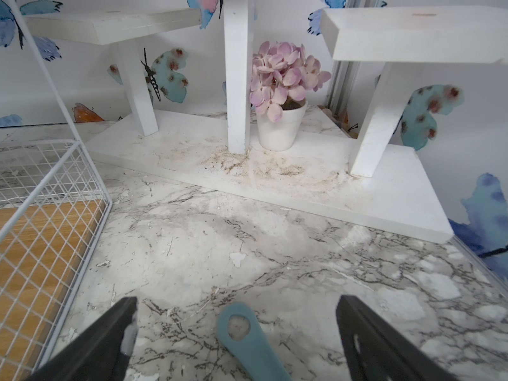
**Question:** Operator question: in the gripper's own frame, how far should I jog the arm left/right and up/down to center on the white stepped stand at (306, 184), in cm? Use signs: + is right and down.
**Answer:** [8.6, 2.1]

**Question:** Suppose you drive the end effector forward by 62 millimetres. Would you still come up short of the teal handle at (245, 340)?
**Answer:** No.

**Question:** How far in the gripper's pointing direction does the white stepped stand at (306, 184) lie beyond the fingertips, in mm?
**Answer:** 168

